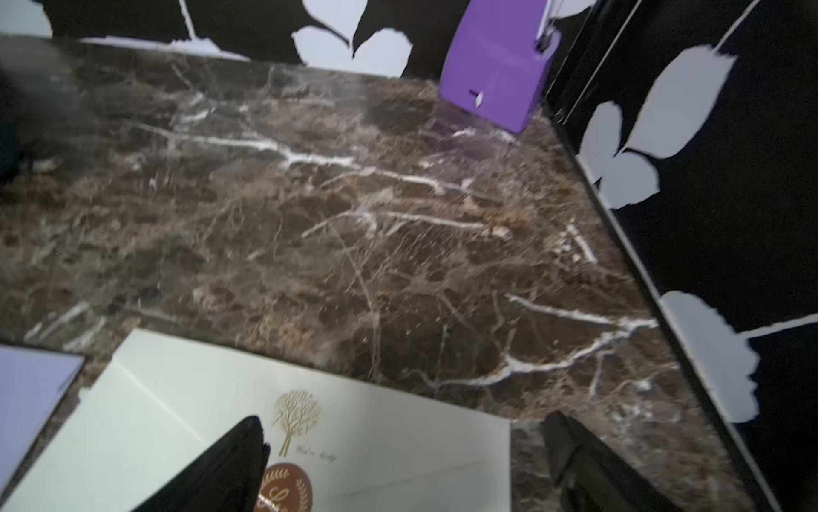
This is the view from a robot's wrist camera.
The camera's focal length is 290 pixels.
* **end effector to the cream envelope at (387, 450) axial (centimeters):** 3.1
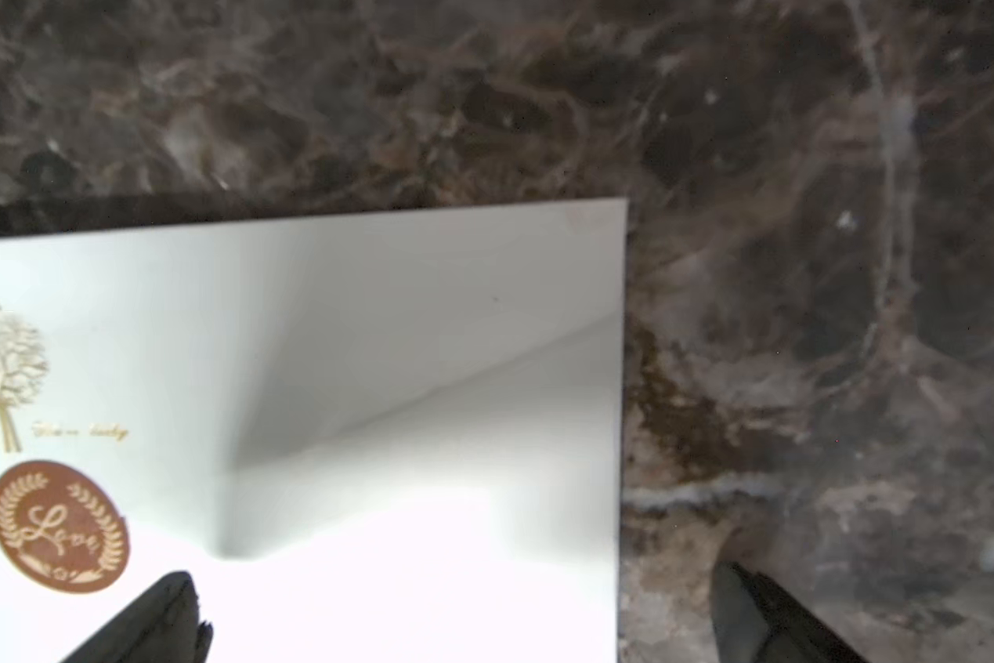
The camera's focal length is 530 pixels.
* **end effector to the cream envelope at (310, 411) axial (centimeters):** 1.6
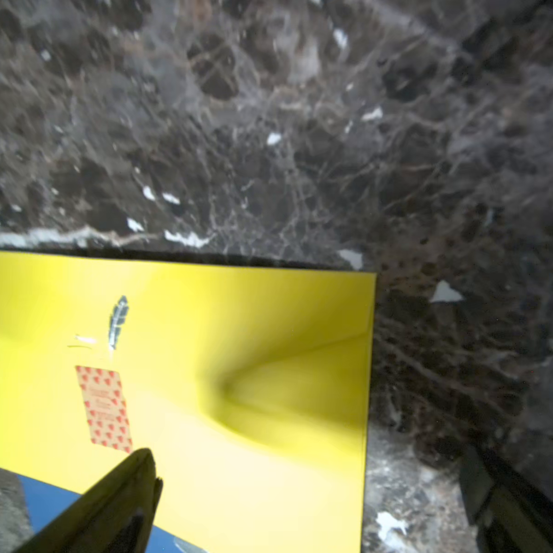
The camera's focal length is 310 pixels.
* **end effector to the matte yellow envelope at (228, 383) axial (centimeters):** 2.5
